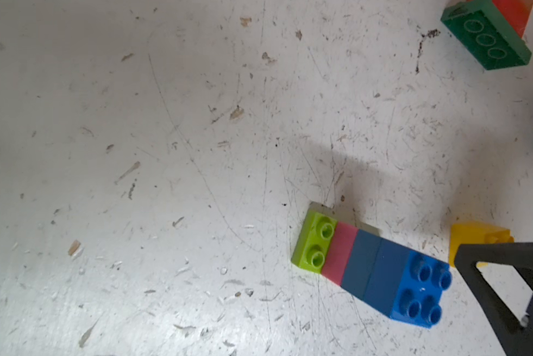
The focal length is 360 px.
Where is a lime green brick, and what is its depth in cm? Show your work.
Position in the image: (320, 225)
Edges: (305, 269), (323, 215)
Size in pixels = sqrt((323 - 305)^2 + (269 - 215)^2) = 57 px
Actual size: about 3.1 cm
Distance = focal length * actual size / size in pixels = 360 * 3.1 / 57 = 19.6 cm
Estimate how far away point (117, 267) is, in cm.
16.8
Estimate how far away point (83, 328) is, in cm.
16.3
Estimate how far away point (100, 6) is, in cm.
15.4
